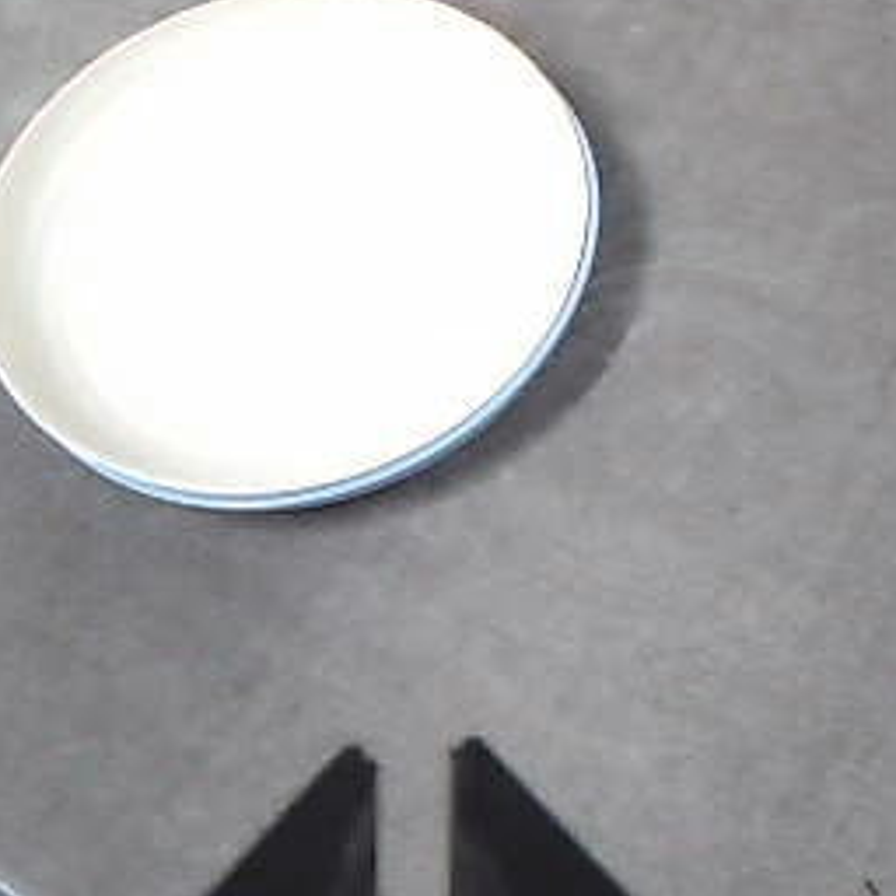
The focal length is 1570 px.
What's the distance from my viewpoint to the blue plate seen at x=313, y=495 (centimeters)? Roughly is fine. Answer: 46 cm
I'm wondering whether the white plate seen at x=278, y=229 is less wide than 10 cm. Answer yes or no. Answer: no
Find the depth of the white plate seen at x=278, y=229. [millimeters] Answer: 536 mm
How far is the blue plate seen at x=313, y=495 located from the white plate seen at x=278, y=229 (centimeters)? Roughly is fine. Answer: 11 cm
